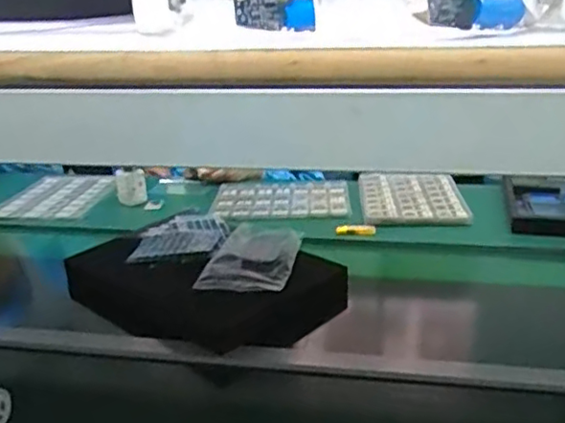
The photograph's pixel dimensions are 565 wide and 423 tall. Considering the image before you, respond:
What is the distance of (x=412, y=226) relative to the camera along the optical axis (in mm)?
1345

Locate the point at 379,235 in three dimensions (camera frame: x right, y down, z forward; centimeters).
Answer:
(20.9, 5.3, 132.8)

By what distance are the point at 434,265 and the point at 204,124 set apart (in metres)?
1.049

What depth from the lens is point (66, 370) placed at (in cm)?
95.7

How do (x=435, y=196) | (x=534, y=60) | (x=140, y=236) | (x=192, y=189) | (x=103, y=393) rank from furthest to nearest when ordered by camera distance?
(x=192, y=189) → (x=435, y=196) → (x=140, y=236) → (x=103, y=393) → (x=534, y=60)

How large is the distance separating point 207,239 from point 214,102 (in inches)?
35.68

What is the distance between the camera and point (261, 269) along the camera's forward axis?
3.455 ft

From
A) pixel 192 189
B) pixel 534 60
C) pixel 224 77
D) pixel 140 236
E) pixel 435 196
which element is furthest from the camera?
pixel 192 189

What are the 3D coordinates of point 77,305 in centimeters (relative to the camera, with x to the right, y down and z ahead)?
(-40.9, 18.8, 125.7)

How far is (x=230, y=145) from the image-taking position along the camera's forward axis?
33.9cm

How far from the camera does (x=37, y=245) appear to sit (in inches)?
56.92

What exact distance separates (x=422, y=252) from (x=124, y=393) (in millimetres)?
655

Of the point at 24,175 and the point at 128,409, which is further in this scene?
the point at 24,175

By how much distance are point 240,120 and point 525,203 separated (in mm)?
1260

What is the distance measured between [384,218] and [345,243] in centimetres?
11.8

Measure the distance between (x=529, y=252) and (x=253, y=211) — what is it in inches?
24.49

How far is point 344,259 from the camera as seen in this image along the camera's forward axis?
1223 millimetres

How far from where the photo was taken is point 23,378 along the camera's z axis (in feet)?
3.190

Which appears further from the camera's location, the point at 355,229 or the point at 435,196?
the point at 435,196

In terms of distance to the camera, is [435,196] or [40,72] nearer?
[40,72]

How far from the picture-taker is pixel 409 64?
282 millimetres

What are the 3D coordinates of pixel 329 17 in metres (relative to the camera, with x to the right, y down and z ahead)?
(0.028, -0.115, 0.366)

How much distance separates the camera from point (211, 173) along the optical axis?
167.5 centimetres
